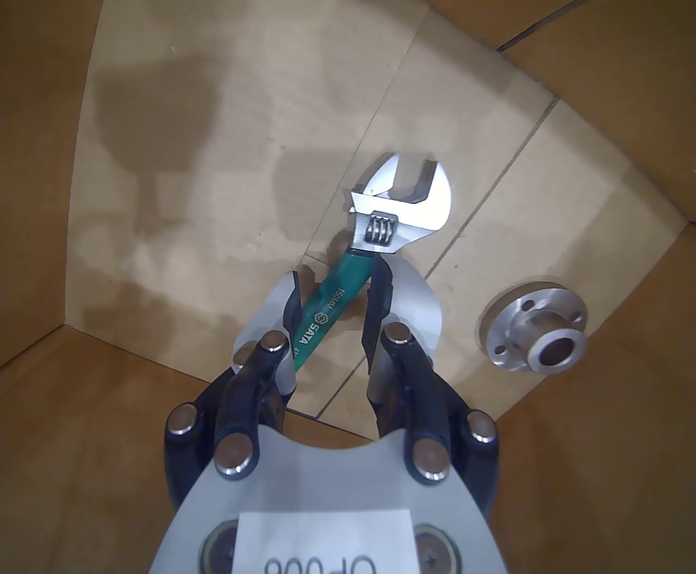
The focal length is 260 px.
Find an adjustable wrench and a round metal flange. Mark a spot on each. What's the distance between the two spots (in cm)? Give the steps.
Adjustable wrench: pixel (399, 207), depth ≈ 11.0 cm
Round metal flange: pixel (536, 331), depth ≈ 12.3 cm
Offset in the image plane ≈ 9.2 cm
Depth offset = 12.3 - 11.0 = 1.3 cm
Distance = √(offset in the image plane² + depth offset²) = √(9.2² + 1.3²) = 9.3 cm
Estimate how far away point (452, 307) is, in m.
0.134
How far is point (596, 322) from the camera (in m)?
0.136
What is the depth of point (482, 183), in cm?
10.9
